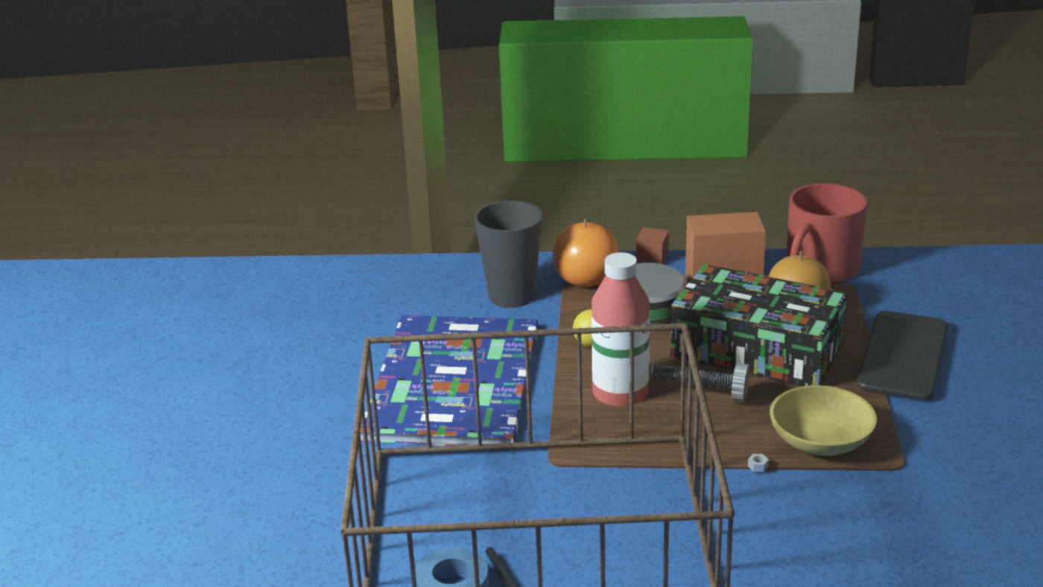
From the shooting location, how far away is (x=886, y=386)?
1.423m

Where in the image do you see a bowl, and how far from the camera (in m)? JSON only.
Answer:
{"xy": [822, 419], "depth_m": 1.384}

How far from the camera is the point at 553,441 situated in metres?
1.365

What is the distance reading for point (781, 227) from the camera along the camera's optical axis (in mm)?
3337

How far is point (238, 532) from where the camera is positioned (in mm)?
1278

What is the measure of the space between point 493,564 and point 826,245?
23.55 inches

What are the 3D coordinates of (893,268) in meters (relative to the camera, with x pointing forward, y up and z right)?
(1.650, 0.029, 0.428)

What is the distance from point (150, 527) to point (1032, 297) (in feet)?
3.174

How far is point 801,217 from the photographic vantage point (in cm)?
160.0

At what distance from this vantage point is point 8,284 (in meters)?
1.690

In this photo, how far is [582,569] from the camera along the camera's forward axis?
1.220 meters

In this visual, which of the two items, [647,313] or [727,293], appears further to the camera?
[727,293]

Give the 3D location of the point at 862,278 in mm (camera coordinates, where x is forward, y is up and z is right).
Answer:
(1632, 17, 388)

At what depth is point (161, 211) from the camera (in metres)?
3.526

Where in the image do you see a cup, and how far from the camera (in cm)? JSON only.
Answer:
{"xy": [509, 250], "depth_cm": 155.7}

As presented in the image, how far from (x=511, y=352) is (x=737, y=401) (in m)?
0.244

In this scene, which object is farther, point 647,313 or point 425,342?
point 425,342

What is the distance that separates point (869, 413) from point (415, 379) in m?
0.451

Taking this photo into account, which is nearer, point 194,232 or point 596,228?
point 596,228
